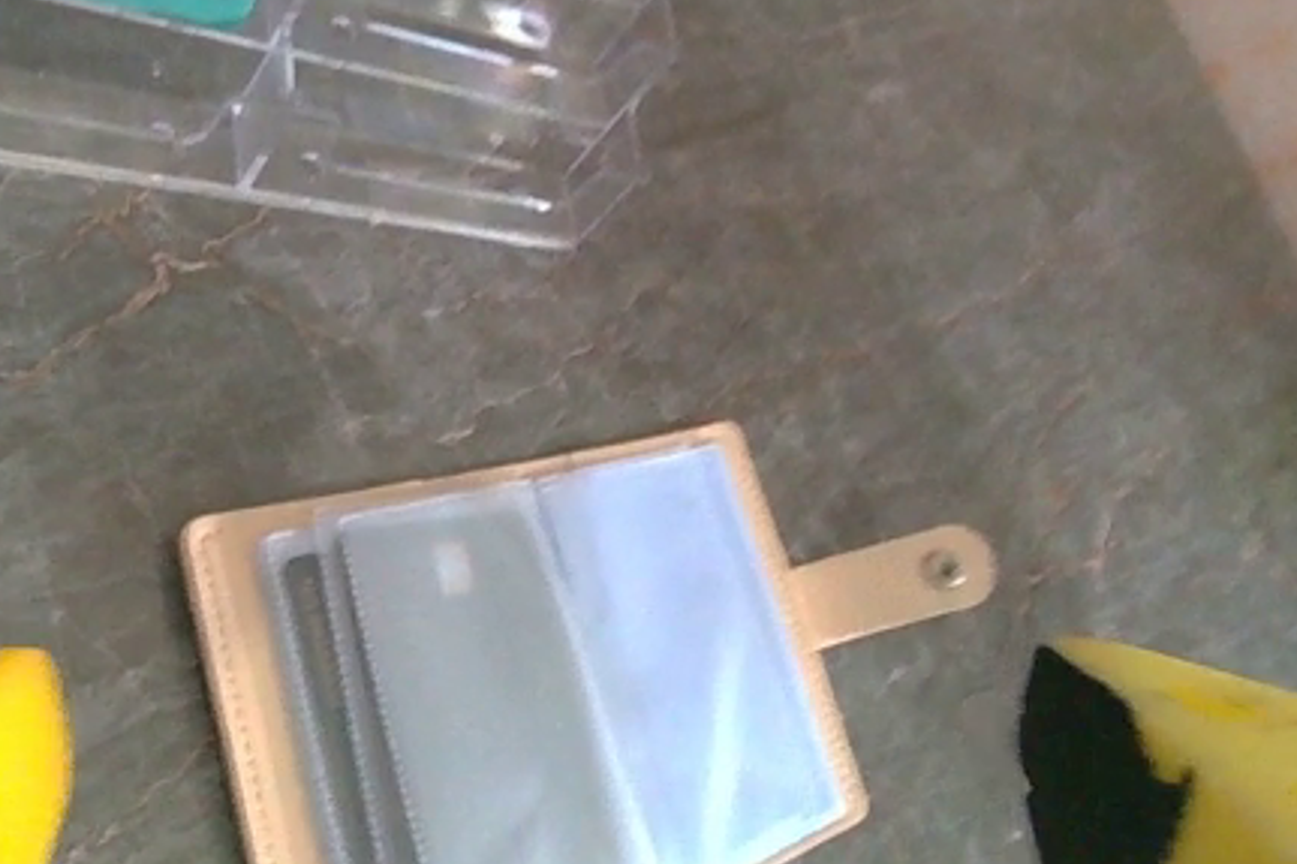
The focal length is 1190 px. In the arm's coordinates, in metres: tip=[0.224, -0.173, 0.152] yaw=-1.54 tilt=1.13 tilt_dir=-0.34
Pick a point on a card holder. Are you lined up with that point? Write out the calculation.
Card holder: at (534, 733)
Where the gripper would land if lowered straight down: (19, 858)
Offset right in the picture ≈ 0.097 m
Offset up in the picture ≈ 0.028 m
Picture right, in the arm's axes = (cos(yaw), sin(yaw)) = (cos(-1.54), sin(-1.54)) = (0.031, -1.000)
Picture up, in the arm's axes = (-sin(yaw), cos(yaw)) = (1.000, 0.031)
Move = offset right × picture right + offset up × picture up = 0.097 × (0.031, -1.000) + 0.028 × (1.000, 0.031) = (0.031, -0.096) m
Target = tip + move = (0.224, -0.173) + (0.031, -0.096) = (0.255, -0.269) m
Length of the move = √(0.031² + (-0.096)²) = 0.101 m
Lined up (within 0.02 m)? 0.101 ≥ 0.02, so no
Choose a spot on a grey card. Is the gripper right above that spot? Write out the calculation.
Grey card: at (476, 699)
Where the gripper would land if lowered straight down: (19, 858)
Offset right in the picture ≈ 0.081 m
Offset up in the picture ≈ 0.033 m
Picture right, in the arm's axes = (cos(yaw), sin(yaw)) = (cos(-1.54), sin(-1.54)) = (0.031, -1.000)
Picture up, in the arm's axes = (-sin(yaw), cos(yaw)) = (1.000, 0.031)
Move = offset right × picture right + offset up × picture up = 0.081 × (0.031, -1.000) + 0.033 × (1.000, 0.031) = (0.036, -0.080) m
Target = tip + move = (0.224, -0.173) + (0.036, -0.080) = (0.260, -0.253) m
Length of the move = √(0.036² + (-0.080)²) = 0.088 m
Lined up (within 0.02 m)? 0.088 ≥ 0.02, so no
